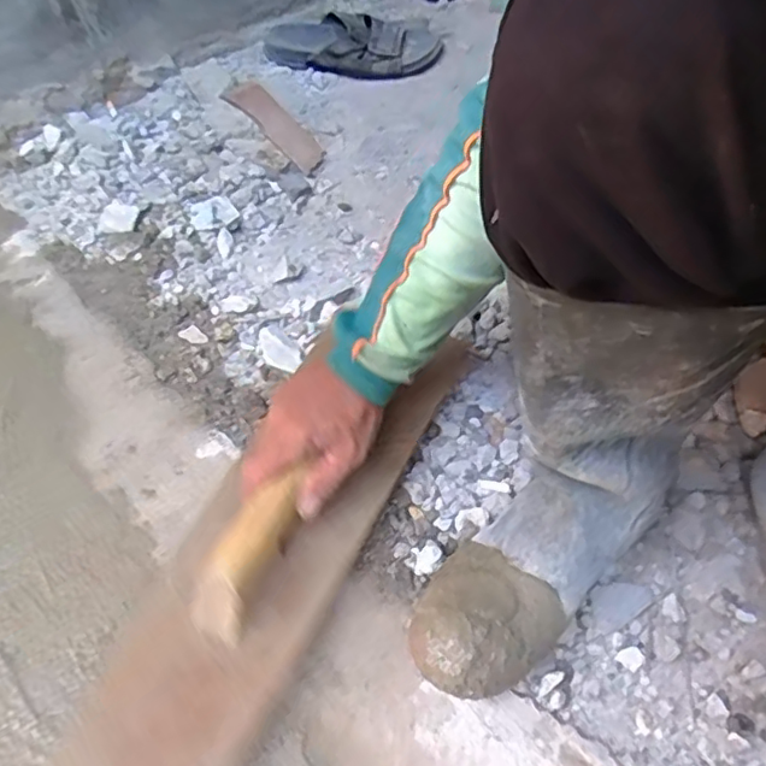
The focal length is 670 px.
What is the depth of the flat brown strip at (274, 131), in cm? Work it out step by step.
Endpoints: (234, 85), (320, 163)
Physical size ≈ 17.1 cm
Apparent size = √((320 - 234)² + (163 - 85)²) = 116 px
Depth = focal length × physical size / apparent size = 670 × 17.1 / 116 = 98.8 cm
